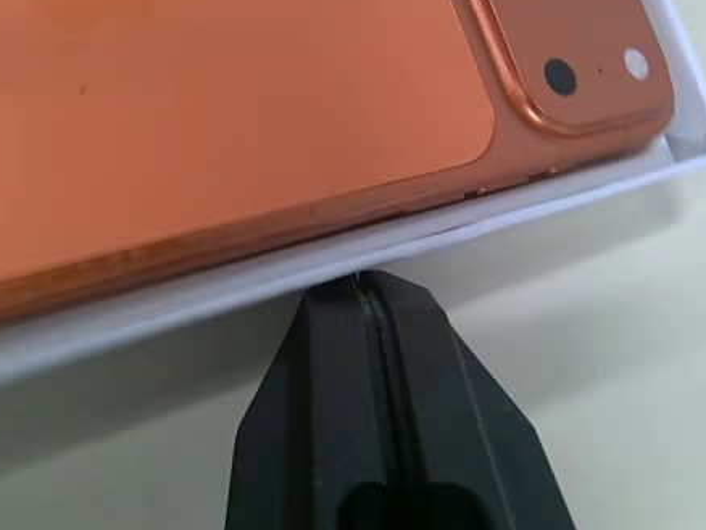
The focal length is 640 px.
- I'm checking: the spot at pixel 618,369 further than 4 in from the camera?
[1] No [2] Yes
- 2
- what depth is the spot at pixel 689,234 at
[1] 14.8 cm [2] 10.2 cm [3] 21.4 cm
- 1
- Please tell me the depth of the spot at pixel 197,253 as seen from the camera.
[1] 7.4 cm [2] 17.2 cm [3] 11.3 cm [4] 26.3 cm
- 1
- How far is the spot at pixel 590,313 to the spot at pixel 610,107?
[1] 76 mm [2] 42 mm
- 2
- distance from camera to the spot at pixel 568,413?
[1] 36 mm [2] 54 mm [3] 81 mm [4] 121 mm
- 4
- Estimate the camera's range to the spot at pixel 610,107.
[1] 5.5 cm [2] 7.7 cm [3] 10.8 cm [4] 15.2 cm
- 3
